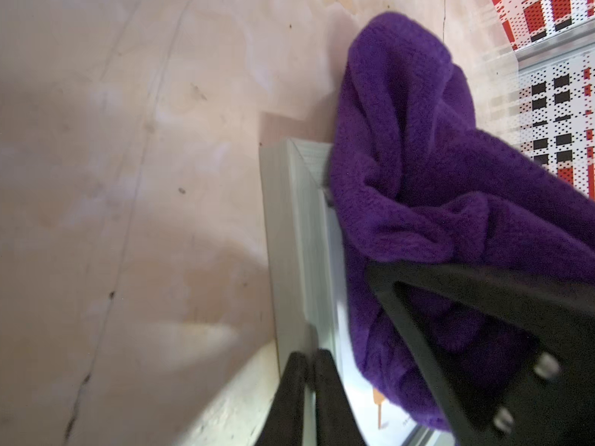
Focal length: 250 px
Prompt: Camera distance of the cloth located at (431, 192)? Give it in cm. Digits only.
Response: 10.8

Prompt: What's the depth of point (55, 164) in this frame? Give it in cm. Digits only.
Response: 6.4

Prompt: I'd like the distance from the camera to point (521, 157). Give it in cm. Digits only.
Response: 9.1

